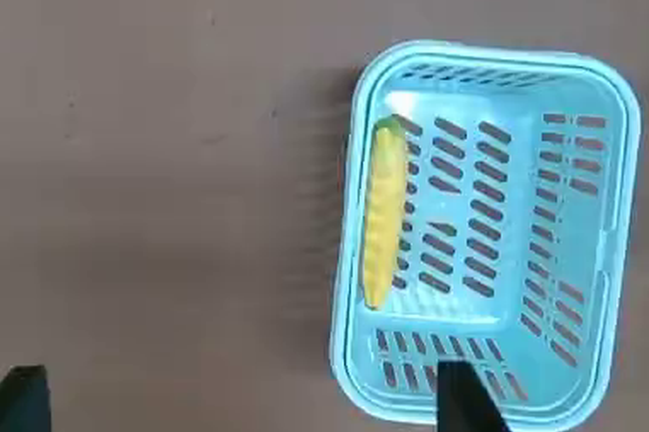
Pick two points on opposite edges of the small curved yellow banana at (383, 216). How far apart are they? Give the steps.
Real size ≈ 17.3 cm
Opposite edges: (375, 308), (393, 117)
Size in the image = √((393 - 375)² + (308 - 117)²) = 192 px
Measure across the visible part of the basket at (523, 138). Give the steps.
Real size ≈ 20.1 cm
Opposite edges: (342, 224), (626, 250)
Size in the image = √((626 - 342)² + (250 - 224)²) = 285 px
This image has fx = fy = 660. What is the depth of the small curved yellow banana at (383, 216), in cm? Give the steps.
Distance from the camera = focal length · real size / size in the image = 660 · 17.3 / 192 = 59.5 cm
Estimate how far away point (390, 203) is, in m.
0.568
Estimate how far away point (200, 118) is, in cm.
62.1
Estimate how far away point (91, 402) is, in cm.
63.8
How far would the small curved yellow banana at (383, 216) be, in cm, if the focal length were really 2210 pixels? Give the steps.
Distance from the camera = focal length · real size / size in the image = 2210 · 17.3 / 192 = 199.1 cm
